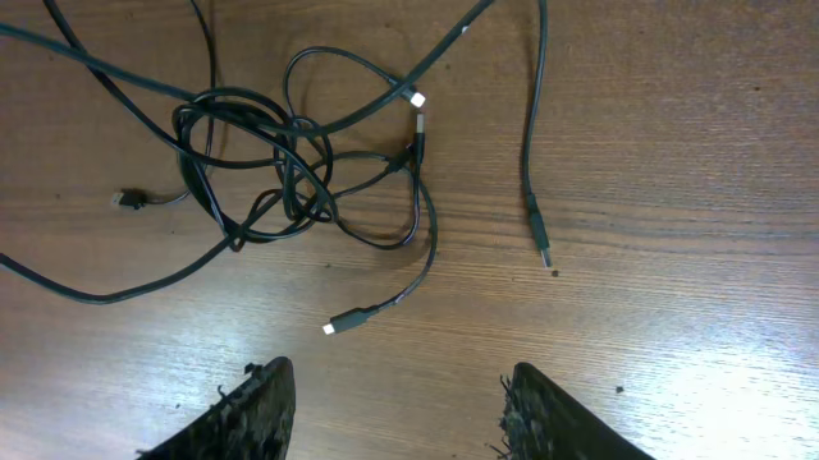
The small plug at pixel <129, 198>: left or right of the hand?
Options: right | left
left
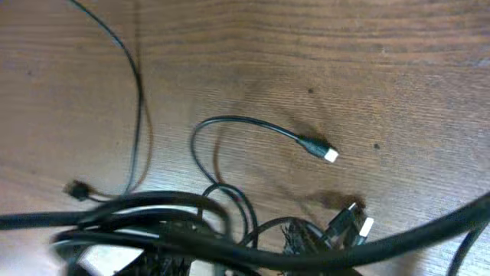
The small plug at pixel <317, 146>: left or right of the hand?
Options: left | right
right
